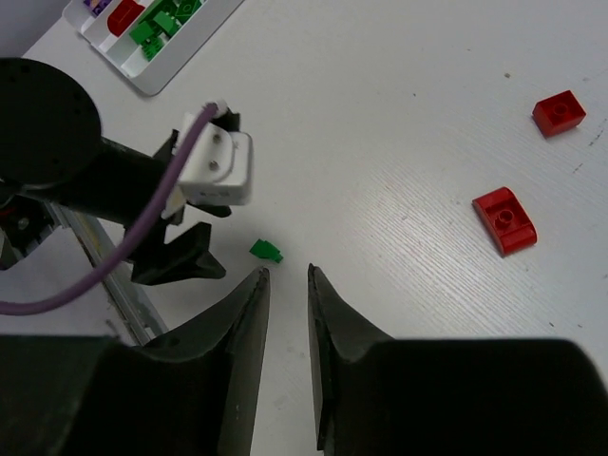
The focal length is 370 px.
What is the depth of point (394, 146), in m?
0.424
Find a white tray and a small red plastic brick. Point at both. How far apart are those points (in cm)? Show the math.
White tray: pixel (148, 76), depth ~ 53.3 cm
Small red plastic brick: pixel (501, 213), depth ~ 35.3 cm
Gap in the image plane ~ 46.2 cm
Depth gap = 53.3 - 35.3 = 18.0 cm
Straight-line distance = sqrt(gap in the image plane**2 + depth gap**2) = sqrt(46.2**2 + 18.0**2) = 49.6 cm
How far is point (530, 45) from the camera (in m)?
0.410
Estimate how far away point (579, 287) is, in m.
0.333
